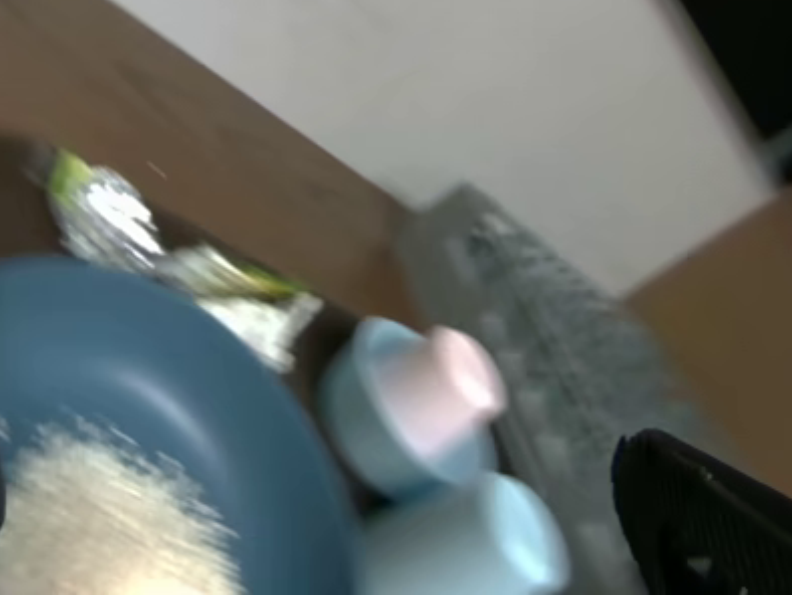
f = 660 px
I need the offset from my fingertips to the rice at (115, 531) along my own left/right, up/down and forward/back axes. Answer in a sentence.
From the current fingertip position, the rice at (115, 531) is reached by moving 0.073m to the left, 0.141m down and 0.104m forward.

How much more forward travel do the fingers need to be level with the dark-blue bowl at (49, 340)? Answer in a sentence.
The approach-axis offset between the TCP and the dark-blue bowl at (49, 340) is 0.154m.

gripper has to go left to reach the dark-blue bowl at (49, 340)? Return a boolean.
true

